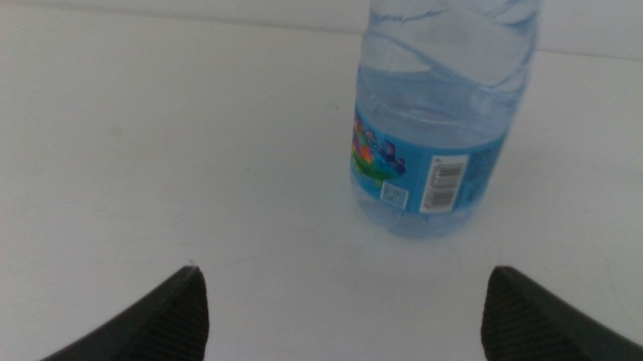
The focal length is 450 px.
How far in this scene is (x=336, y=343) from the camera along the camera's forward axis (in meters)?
0.181

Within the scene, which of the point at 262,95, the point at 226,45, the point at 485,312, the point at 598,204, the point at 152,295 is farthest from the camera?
the point at 226,45

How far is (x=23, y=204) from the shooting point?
230mm

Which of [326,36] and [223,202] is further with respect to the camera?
[326,36]

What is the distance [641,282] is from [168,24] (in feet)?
1.161

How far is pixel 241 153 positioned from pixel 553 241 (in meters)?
0.168

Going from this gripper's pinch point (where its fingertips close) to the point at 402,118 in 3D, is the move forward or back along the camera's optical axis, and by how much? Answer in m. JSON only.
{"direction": "forward", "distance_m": 0.050}

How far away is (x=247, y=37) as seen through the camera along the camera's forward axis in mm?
353

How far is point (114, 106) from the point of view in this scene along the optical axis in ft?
0.943

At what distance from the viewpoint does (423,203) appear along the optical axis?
0.189m

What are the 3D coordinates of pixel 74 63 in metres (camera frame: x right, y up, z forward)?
(-0.173, 0.082, 0.321)

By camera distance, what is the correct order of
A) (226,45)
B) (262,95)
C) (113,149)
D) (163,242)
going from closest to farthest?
(163,242) → (113,149) → (262,95) → (226,45)

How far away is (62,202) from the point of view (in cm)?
23.1

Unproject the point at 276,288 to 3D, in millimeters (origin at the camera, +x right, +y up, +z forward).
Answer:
(-20, -47, 198)

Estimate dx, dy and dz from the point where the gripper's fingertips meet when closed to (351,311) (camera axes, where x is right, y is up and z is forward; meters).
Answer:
(0.006, -0.024, 0.073)

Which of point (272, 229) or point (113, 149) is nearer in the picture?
point (272, 229)

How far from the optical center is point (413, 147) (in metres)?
0.172

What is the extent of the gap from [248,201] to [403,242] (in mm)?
81

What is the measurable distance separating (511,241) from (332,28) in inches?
8.66

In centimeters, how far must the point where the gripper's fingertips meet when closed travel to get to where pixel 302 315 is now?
7.6

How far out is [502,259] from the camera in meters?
0.211

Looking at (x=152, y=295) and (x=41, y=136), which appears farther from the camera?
(x=41, y=136)

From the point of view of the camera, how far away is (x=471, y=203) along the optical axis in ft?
0.652

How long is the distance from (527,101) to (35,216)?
0.295 m

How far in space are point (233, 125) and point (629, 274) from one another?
0.219 meters

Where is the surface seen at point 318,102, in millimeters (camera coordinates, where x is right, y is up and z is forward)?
(-2, 50, 296)

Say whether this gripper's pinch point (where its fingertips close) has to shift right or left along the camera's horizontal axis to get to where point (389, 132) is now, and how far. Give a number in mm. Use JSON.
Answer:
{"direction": "right", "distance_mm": 19}
